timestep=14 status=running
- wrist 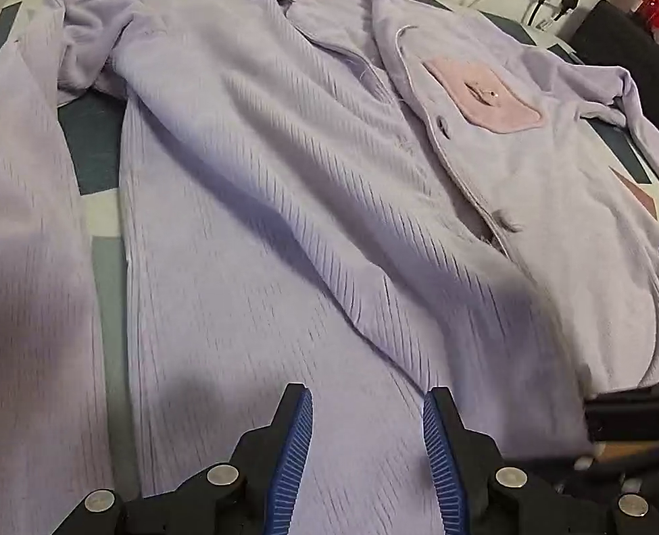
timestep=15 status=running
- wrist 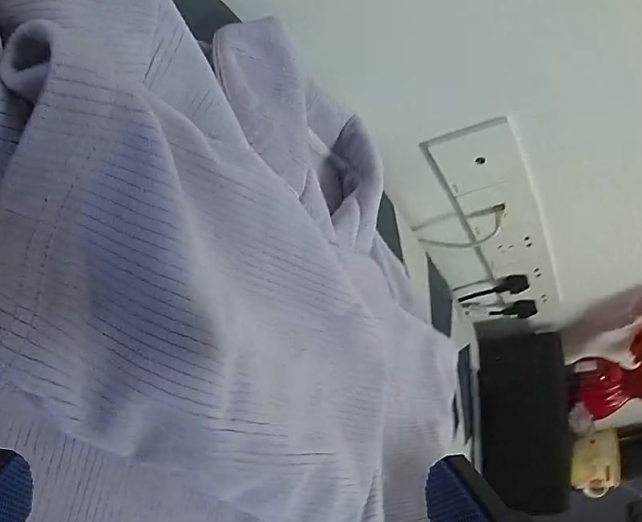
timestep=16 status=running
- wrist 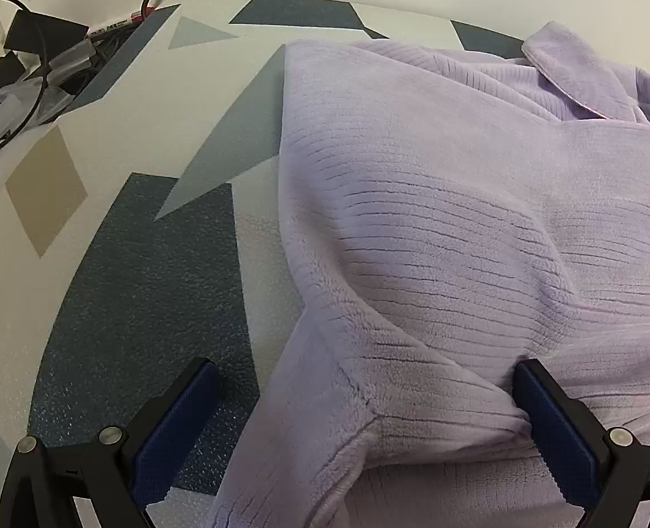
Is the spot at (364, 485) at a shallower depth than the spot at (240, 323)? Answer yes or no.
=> yes
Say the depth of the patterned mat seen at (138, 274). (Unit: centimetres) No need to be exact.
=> 12 centimeters
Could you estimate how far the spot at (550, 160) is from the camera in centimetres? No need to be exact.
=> 13 centimeters
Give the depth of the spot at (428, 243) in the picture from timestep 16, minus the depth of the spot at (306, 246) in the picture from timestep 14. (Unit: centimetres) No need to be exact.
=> -11 centimeters
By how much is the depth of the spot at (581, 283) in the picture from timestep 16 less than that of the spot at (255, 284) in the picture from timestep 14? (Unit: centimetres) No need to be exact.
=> 11 centimeters
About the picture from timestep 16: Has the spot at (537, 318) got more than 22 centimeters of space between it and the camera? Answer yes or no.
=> no
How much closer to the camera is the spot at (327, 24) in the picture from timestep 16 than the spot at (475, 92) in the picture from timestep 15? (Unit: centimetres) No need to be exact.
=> 18 centimeters
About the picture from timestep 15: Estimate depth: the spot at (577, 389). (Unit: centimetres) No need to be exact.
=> 70 centimeters
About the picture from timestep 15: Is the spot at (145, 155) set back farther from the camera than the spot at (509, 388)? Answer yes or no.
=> no
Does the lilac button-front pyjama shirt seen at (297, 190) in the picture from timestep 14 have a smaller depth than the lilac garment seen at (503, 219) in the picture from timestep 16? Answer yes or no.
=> no
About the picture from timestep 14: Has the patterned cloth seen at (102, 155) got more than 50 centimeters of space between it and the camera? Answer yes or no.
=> no
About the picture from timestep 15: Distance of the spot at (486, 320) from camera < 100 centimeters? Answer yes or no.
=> yes
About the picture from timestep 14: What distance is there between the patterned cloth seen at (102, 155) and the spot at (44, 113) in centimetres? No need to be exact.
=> 5 centimeters
